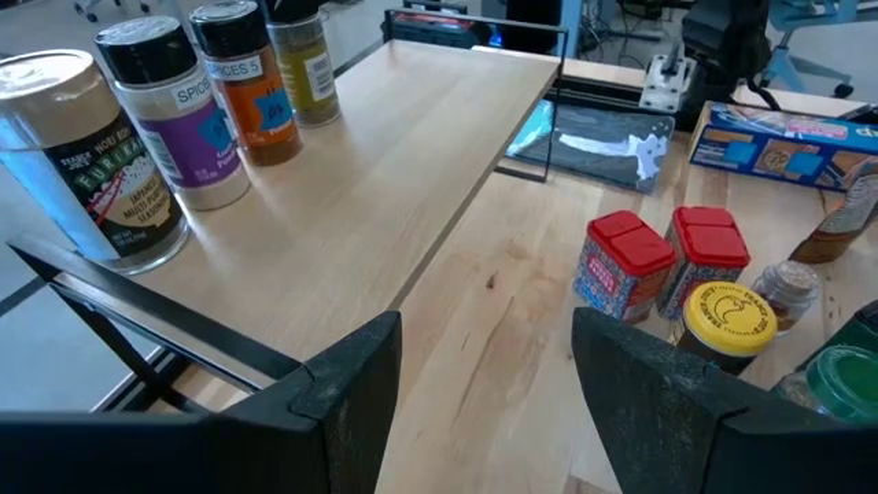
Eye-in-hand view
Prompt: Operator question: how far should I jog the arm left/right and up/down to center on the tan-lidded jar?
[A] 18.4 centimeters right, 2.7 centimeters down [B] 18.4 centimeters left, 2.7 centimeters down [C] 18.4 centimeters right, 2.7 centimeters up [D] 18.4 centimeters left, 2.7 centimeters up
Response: [D]

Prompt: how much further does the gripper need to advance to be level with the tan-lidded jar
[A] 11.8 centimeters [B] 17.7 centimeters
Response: [A]

